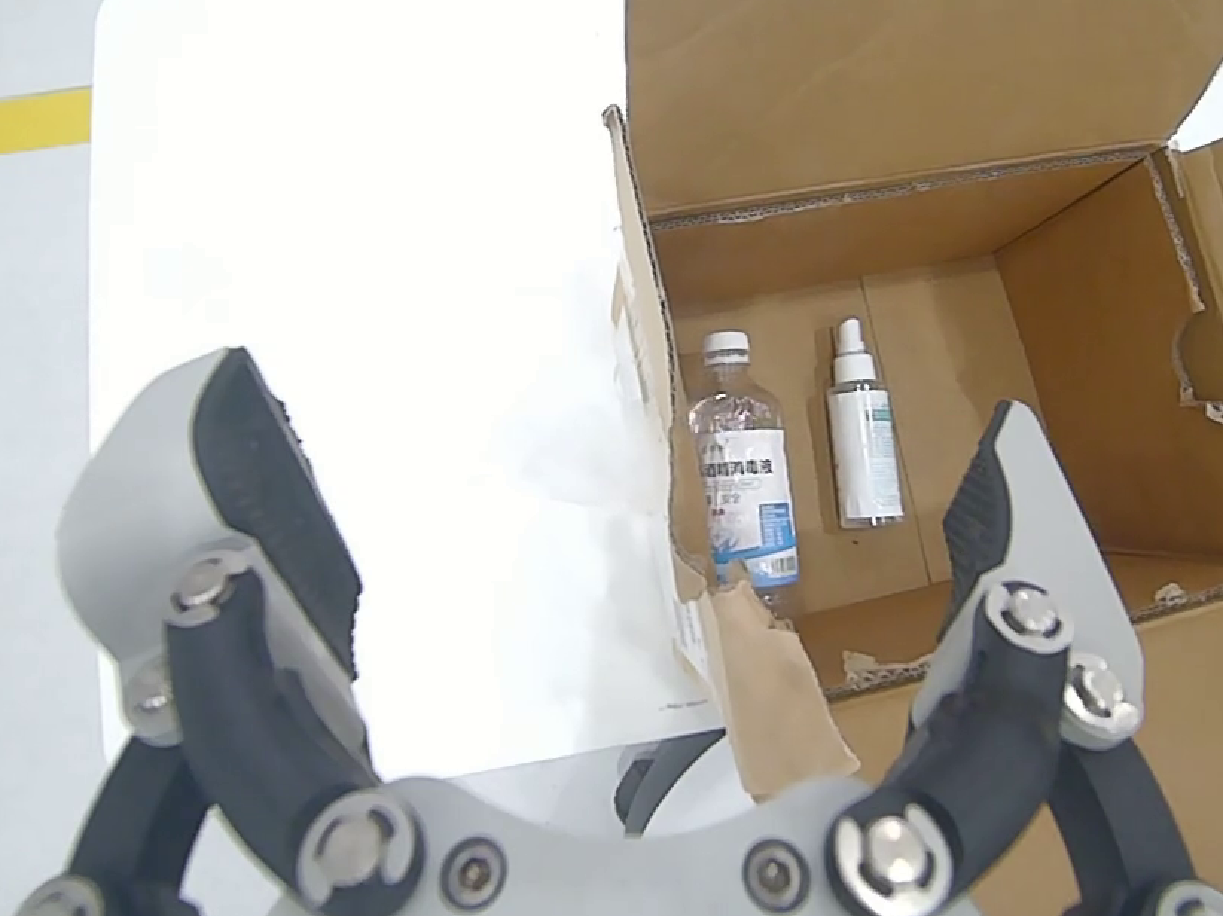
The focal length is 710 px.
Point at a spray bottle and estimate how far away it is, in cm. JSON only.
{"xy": [863, 448], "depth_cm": 45.6}
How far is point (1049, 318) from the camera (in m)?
0.484
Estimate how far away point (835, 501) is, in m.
0.485
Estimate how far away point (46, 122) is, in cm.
111.8
